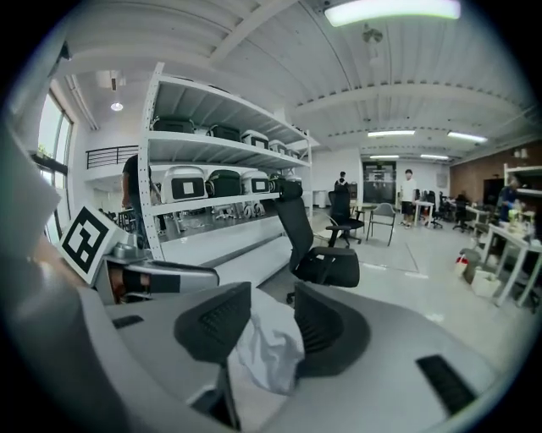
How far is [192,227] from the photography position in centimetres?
306.3

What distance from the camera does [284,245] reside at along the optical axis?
1.96 metres

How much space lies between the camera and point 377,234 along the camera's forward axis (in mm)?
2360

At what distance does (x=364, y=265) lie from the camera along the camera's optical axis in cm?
149.1

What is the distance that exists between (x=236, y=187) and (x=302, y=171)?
445.6 centimetres

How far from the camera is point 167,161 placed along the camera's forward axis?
3.048ft

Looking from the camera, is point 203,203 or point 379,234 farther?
point 379,234

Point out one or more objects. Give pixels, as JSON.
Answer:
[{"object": "cloth", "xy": [266, 351]}]

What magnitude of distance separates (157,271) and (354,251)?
809 mm

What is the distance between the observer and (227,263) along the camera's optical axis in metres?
1.51

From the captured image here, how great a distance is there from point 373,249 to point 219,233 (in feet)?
7.92

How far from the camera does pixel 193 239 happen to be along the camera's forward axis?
1.08 metres

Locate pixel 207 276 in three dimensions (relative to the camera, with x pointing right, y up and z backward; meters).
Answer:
(-0.077, -0.071, -0.136)

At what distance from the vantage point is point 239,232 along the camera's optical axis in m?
1.26

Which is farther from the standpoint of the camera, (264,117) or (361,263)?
(361,263)

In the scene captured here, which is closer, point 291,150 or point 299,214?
point 299,214

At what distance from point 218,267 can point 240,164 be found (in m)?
1.30

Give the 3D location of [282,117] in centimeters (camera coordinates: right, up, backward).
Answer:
(17.8, 180.5, -196.2)
